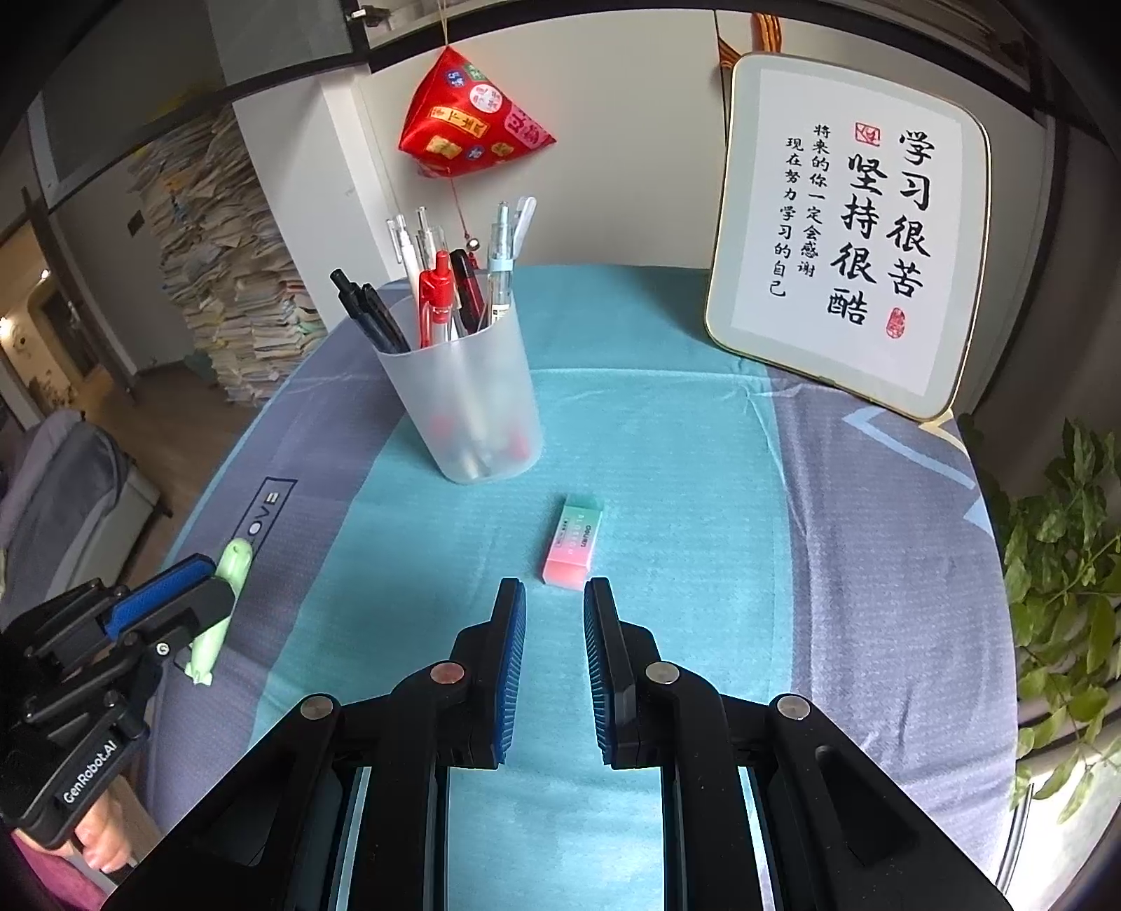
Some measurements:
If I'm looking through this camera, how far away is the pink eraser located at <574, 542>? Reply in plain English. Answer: The pink eraser located at <574, 542> has a depth from the camera of 19.9 centimetres.
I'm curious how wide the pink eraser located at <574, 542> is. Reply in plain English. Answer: Side to side, the width of the pink eraser located at <574, 542> is about 2.0 centimetres.
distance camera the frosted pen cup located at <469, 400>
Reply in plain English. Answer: From the lens, the frosted pen cup located at <469, 400> is about 19.6 centimetres away.
